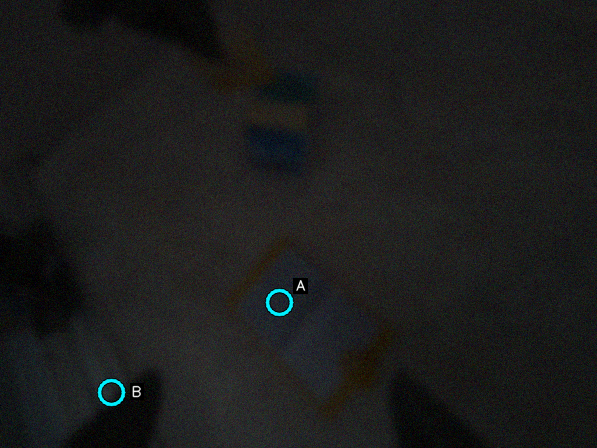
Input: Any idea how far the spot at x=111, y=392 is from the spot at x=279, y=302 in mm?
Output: 229
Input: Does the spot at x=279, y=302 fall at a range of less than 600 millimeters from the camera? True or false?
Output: True
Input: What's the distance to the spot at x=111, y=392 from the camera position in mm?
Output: 268
